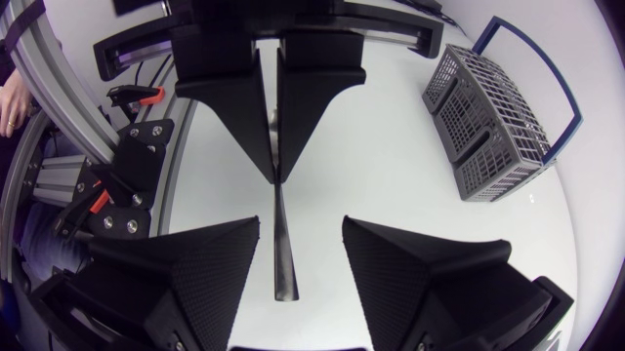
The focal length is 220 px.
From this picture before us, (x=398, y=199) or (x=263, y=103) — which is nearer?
(x=263, y=103)

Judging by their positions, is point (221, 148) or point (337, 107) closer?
point (221, 148)

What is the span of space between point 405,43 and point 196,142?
27.4cm

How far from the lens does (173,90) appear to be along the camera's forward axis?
0.28 m

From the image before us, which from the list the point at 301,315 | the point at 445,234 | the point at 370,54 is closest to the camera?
the point at 301,315

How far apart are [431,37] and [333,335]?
0.25 metres

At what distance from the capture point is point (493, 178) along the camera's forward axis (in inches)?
7.62

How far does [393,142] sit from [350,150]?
68 millimetres

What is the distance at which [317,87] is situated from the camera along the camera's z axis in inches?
3.10

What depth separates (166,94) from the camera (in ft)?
0.90

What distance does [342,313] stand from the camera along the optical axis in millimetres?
185

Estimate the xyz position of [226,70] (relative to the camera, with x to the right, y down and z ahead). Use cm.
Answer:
(-2.8, -3.4, 7.1)

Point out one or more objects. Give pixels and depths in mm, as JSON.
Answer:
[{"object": "grey cutlery basket", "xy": [488, 116], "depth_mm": 198}]

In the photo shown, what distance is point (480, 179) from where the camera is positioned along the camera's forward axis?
0.22 meters

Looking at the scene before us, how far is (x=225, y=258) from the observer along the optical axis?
0.224 feet

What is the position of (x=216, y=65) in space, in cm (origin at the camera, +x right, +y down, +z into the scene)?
(-3.1, -3.5, 6.9)

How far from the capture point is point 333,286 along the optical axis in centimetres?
20.0

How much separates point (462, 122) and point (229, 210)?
0.33m
